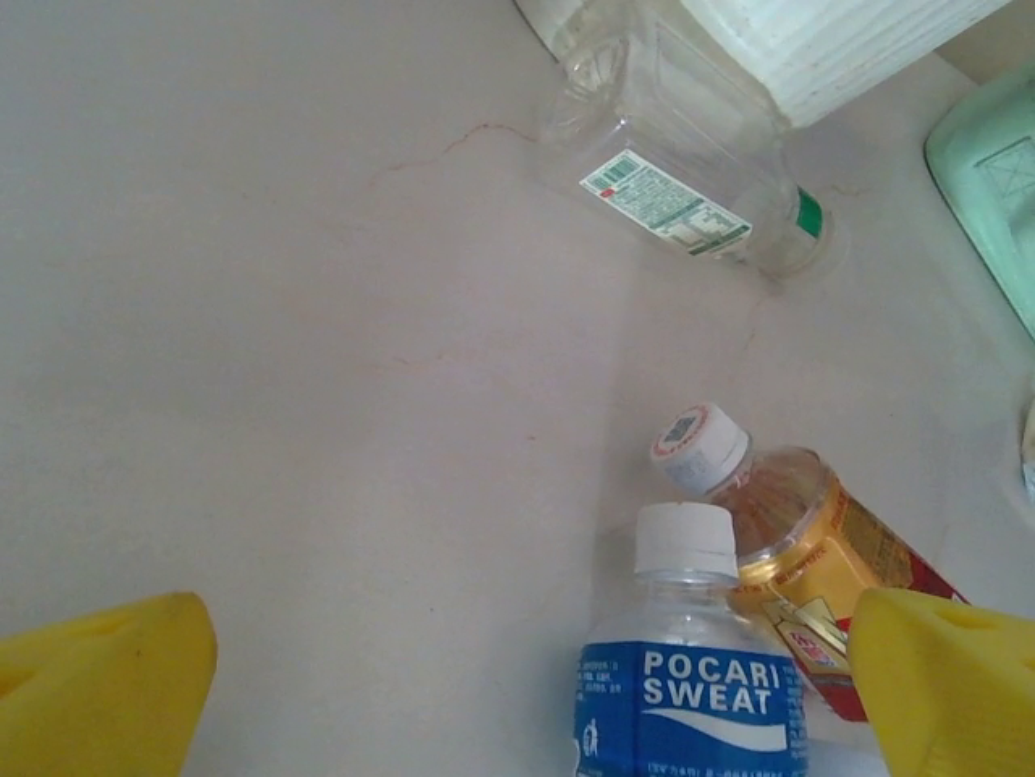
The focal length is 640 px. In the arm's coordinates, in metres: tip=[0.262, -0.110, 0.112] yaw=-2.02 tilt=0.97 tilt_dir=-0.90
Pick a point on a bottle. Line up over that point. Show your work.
Bottle: pixel (688, 695)
Where the gripper would land: (336, 635)
Error right in the image ≈ 0.073 m
Error up in the image ≈ -0.015 m
Image right, in the arm's axes = (cos(yaw), sin(yaw)) = (cos(-2.02), sin(-2.02)) = (-0.434, -0.901)
Image up, in the arm's axes = (-sin(yaw), cos(yaw)) = (0.901, -0.434)
Move = error right × image right + error up × image up = 0.073 × (-0.434, -0.901) + (-0.015) × (0.901, -0.434) = (-0.045, -0.059) m
Target = tip + move = (0.262, -0.110) + (-0.045, -0.059) = (0.217, -0.169) m
Length of the move = √((-0.045)² + (-0.059)²) = 0.074 m
Lined up before moving (within 0.02 m)? 0.074 ≥ 0.02, so no
